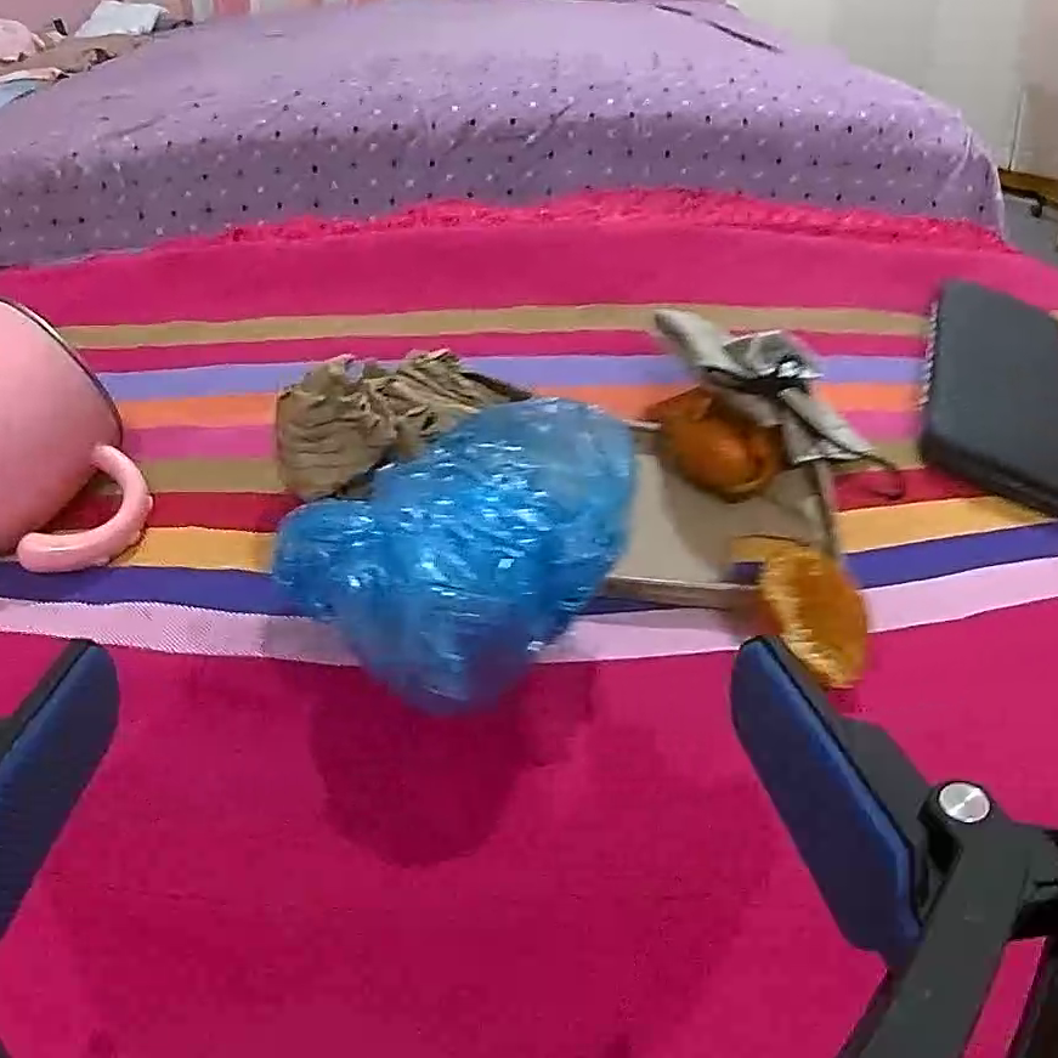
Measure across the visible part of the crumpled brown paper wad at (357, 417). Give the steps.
Physical span ≈ 6.7 cm
Edge pixels: (277, 464), (458, 359)
Apparent span = sqrt((458 - 277)^2 + (464 - 359)^2) = 209 px
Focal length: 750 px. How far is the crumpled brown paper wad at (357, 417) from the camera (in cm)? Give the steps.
Depth = focal length * physical span / apparent span = 750 * 6.7 / 209 = 24.0 cm
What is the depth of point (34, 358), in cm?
22.2
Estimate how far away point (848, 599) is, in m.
0.173
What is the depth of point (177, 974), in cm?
12.9
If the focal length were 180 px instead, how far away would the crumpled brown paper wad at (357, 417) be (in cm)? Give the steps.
Depth = focal length * physical span / apparent span = 180 * 6.7 / 209 = 5.8 cm
